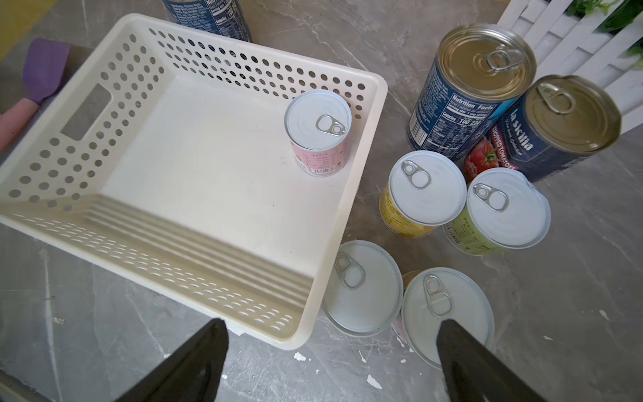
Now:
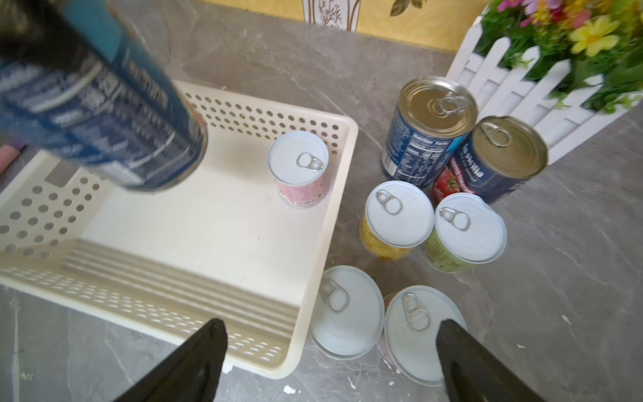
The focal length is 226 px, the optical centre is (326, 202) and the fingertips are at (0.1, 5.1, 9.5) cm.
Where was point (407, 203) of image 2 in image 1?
[436, 177]
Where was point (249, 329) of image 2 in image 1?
[261, 295]
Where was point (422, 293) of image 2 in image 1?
[447, 276]
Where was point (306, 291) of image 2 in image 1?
[320, 264]
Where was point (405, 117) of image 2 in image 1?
[444, 74]
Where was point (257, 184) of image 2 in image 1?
[272, 147]
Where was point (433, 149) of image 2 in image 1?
[474, 115]
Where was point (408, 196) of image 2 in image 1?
[438, 169]
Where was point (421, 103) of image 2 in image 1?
[465, 57]
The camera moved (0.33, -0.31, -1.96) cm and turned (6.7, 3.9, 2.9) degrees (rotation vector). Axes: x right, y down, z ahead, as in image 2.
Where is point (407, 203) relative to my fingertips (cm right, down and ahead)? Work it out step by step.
In image 1: (436, 177)
Lens distortion: small
Without the rotation = (436, 177) rotated by (-6.7, -3.9, -2.9) degrees = (416, 199)
Parallax in x = 416 - 407 = 9 px, too small to triangulate
Estimated depth ≈ 25.5 cm
Right of the camera = (x - centre x) * depth / focal length = (407 - 326) * 25.5 / 226 = 9.1 cm
Down from the camera = (y - centre y) * depth / focal length = (203 - 202) * 25.5 / 226 = 0.1 cm
Offset = (right, down, depth) - fingertips = (9.1, 0.1, 25.5) - (0.1, 5.1, 9.5) = (9.0, -5.0, 16.0) cm
Between the fingers? no
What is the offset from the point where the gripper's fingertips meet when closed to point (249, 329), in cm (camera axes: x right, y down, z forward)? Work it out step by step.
In image 1: (261, 295)
Lens distortion: small
Without the rotation = (261, 295) rotated by (-6.7, -3.9, -2.9) degrees = (245, 334)
Parallax in y = 334 - 329 = 5 px, too small to triangulate
Estimated depth ≈ 25.8 cm
Right of the camera ≈ -8.9 cm
Down from the camera ≈ 13.6 cm
Offset = (right, down, depth) - fingertips = (-8.9, 13.6, 25.8) - (0.1, 5.1, 9.5) = (-9.0, 8.5, 16.3) cm
Between the fingers? no
